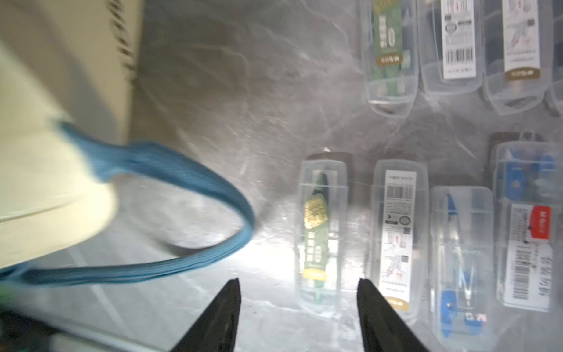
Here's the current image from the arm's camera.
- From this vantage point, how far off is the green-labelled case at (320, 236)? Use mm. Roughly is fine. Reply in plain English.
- 200 mm or so.
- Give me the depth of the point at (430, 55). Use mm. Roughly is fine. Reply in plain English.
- About 163 mm.
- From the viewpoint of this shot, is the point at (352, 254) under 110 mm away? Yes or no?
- no
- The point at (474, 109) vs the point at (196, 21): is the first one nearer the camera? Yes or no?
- yes
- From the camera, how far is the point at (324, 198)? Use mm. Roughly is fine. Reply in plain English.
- Maybe 198 mm.
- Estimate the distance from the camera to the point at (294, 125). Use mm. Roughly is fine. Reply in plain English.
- 204 mm, roughly.
